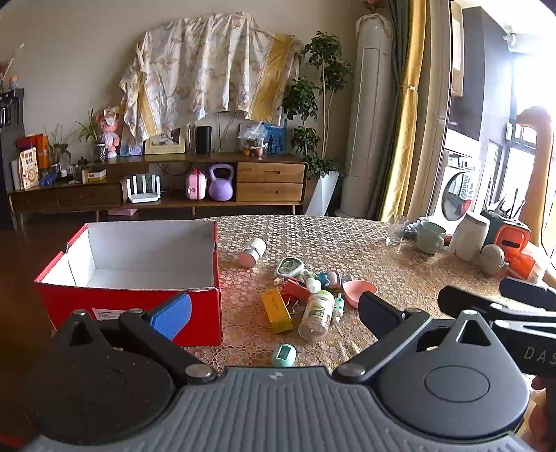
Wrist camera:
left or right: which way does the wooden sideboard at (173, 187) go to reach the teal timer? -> right
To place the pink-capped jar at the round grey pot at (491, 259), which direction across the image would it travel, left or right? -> right
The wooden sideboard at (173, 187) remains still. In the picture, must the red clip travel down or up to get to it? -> up
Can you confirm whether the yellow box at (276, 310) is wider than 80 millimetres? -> no
